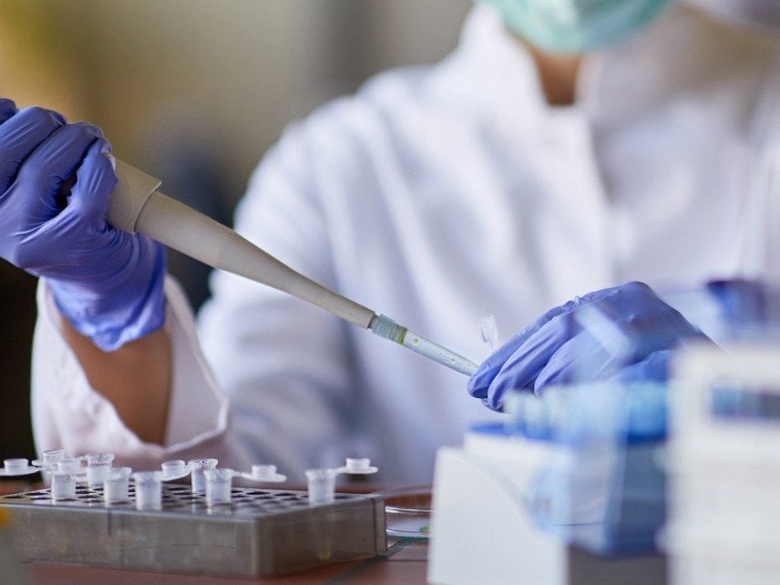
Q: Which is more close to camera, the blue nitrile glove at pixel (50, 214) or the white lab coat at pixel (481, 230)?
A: blue nitrile glove
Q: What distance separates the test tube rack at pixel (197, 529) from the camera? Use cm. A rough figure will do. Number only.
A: 84
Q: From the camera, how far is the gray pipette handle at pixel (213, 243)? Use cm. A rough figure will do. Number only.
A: 94
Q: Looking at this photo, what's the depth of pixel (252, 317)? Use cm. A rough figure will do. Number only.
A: 127
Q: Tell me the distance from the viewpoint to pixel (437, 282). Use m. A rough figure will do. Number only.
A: 1.30
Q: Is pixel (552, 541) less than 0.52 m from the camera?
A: nope
